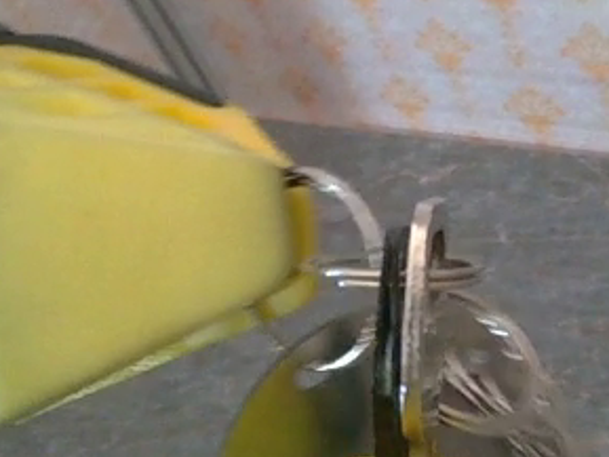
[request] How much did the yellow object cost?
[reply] Can't tell from the photo.
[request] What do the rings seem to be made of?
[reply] Shiny silver metal.
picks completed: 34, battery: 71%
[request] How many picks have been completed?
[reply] 34 picks have been completed.
[request] Which has more distance from the camera: the spot at pixel (567, 74) or the key at (405, 329)?
[reply] spot at pixel (567, 74)
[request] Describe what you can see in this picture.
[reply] A close, slightly blurry view shows a yellow object on the left and a bunch of metal rings and flat pieces at the lower right, which look like keys. They are in front of a grey surface. Behind it is a pale area with an orange pattern.
[request] If you measured straight from the key at (405, 329) to the spot at pixel (260, 344) with a ruler, what would you get (inches)? No need to be exact. Just the number.
[reply] 24
